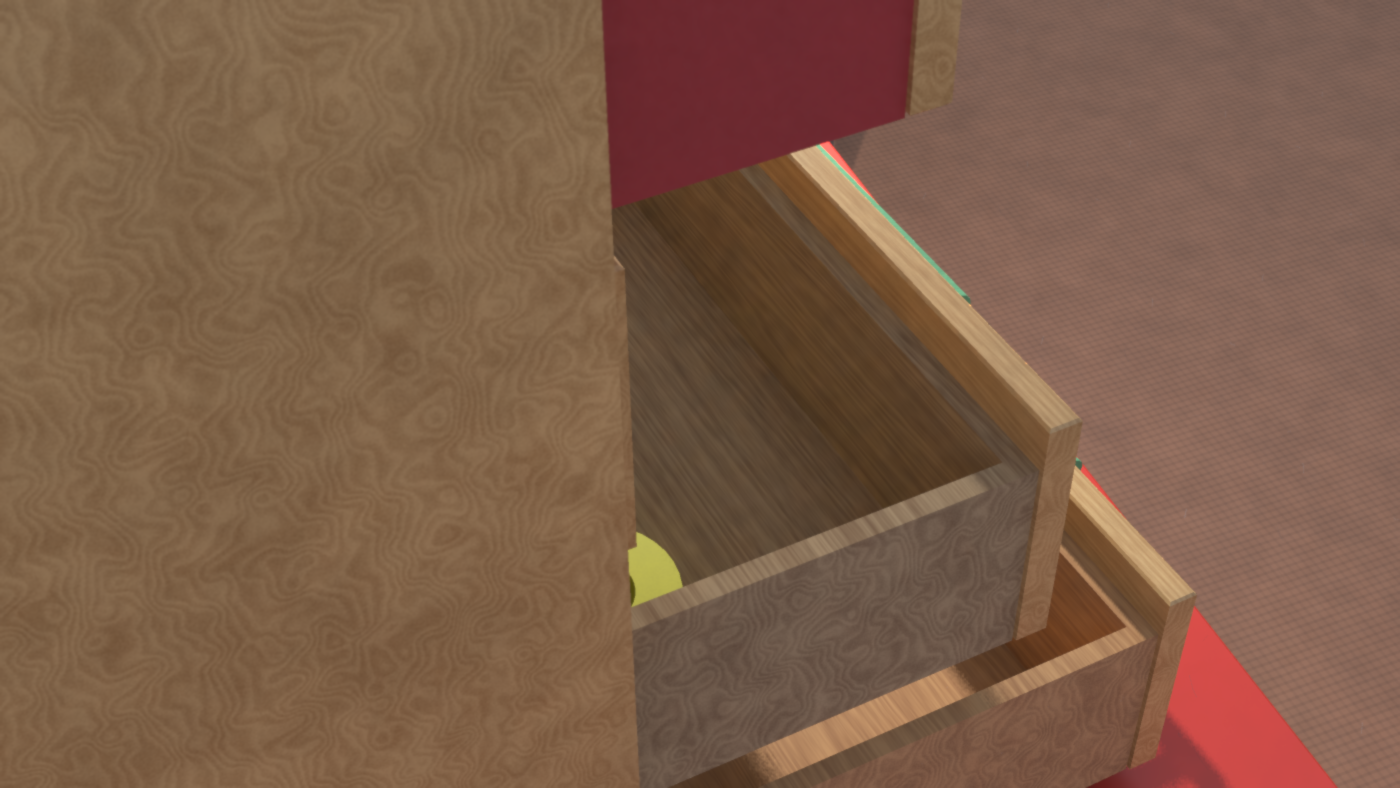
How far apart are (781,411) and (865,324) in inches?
3.26

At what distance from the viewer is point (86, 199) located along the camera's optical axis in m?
0.337

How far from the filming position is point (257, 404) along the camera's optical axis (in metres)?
0.384

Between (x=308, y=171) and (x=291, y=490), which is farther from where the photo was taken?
(x=291, y=490)

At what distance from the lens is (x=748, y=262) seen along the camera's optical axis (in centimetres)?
70.8

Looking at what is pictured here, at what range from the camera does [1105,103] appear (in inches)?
100.09

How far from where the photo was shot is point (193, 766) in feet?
1.451

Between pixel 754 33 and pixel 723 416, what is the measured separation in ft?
0.989

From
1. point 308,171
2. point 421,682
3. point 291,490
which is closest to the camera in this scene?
point 308,171

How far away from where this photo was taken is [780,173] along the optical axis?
2.215 ft

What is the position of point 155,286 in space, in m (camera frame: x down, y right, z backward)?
(-0.020, -0.103, -0.355)

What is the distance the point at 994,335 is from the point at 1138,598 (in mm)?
141

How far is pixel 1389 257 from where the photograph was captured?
2292 millimetres

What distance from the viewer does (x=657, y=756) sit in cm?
57.1

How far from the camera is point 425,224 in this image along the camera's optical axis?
1.234ft

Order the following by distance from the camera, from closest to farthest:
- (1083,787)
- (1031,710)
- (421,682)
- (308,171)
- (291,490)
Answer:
(308,171)
(291,490)
(421,682)
(1031,710)
(1083,787)

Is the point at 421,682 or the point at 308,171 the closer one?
the point at 308,171

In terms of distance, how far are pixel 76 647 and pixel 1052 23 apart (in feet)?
8.037

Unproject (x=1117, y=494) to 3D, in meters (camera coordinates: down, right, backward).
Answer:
(0.107, 0.444, -1.998)

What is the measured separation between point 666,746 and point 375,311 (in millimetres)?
230

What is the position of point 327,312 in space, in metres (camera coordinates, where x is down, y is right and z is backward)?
(-0.016, -0.075, -0.378)

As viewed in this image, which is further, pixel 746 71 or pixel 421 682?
pixel 421 682

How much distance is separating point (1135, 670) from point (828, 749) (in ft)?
0.409
